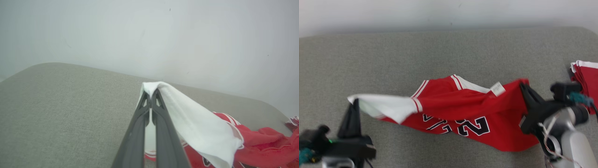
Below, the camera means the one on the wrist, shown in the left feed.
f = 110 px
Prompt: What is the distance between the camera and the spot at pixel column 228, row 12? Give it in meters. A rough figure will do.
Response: 0.43

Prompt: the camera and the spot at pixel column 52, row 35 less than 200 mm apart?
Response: no

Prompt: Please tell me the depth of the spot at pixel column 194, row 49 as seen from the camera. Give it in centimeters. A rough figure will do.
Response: 51

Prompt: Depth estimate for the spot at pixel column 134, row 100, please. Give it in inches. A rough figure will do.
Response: 11

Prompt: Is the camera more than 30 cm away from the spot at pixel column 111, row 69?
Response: yes

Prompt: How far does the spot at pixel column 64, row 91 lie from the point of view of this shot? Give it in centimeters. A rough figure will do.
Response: 27

